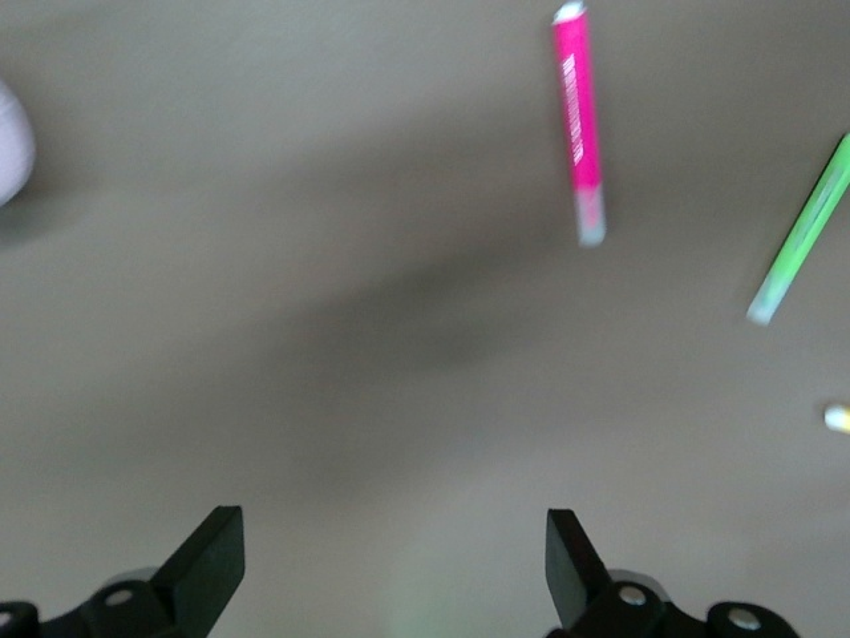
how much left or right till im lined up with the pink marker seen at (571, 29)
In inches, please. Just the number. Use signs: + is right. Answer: 3.4
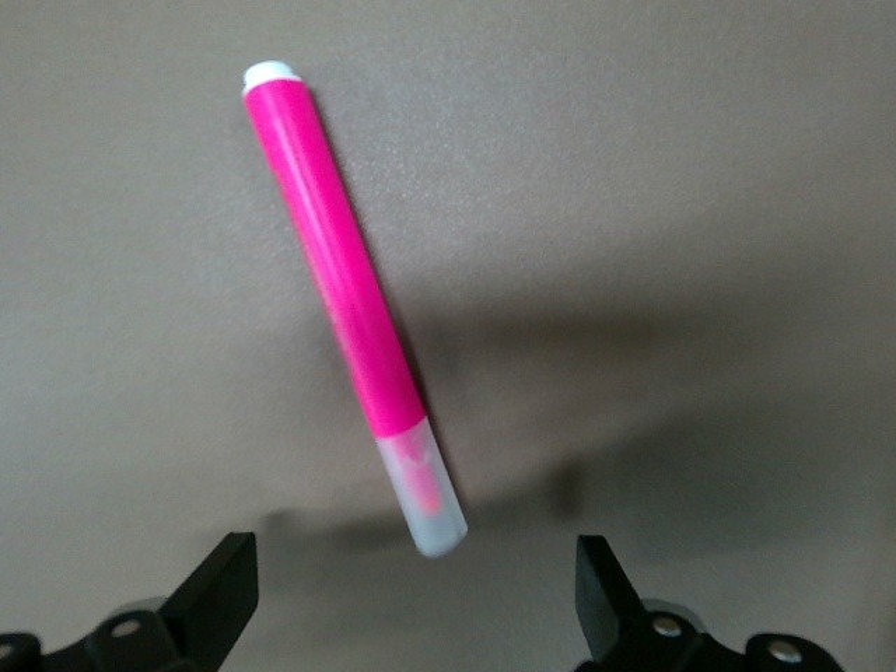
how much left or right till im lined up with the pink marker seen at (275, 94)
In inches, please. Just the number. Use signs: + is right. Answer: -1.3
